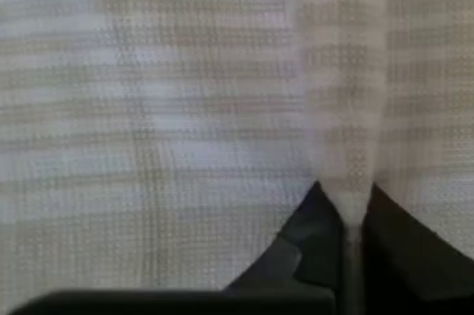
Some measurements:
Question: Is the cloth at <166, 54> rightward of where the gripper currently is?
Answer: Nope.

